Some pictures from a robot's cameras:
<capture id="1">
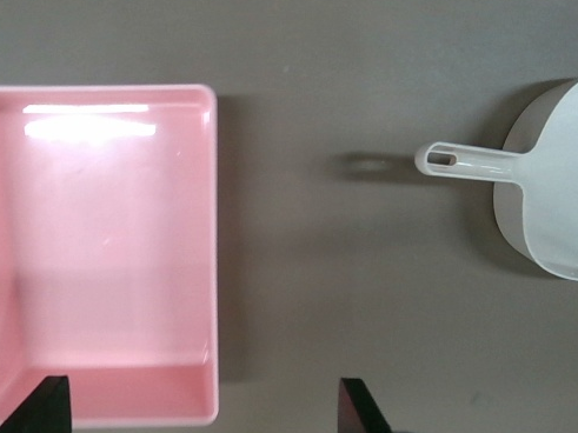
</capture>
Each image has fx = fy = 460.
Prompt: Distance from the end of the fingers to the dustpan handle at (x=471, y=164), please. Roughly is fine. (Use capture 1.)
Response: Close to 38 centimetres.

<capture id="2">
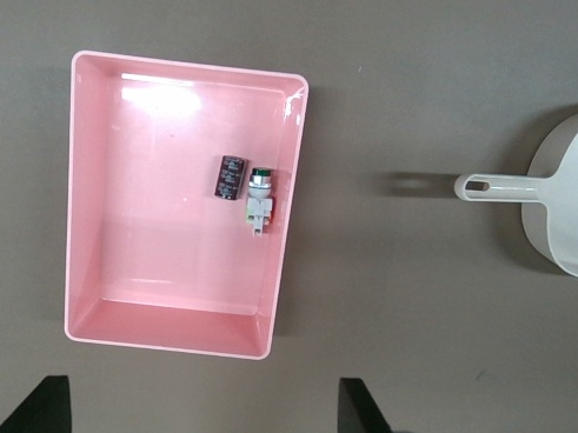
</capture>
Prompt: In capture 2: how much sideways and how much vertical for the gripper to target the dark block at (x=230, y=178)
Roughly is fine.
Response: Translate 1 centimetre to the right and 9 centimetres up.

